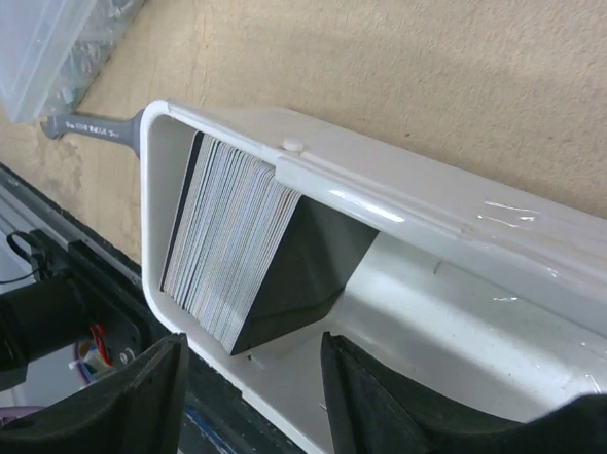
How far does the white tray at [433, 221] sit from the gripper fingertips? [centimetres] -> Approximately 7.2 cm.
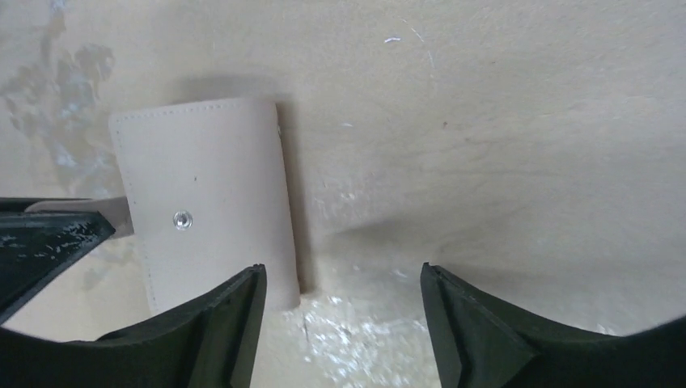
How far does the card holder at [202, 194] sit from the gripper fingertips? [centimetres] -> Approximately 7.2 cm.
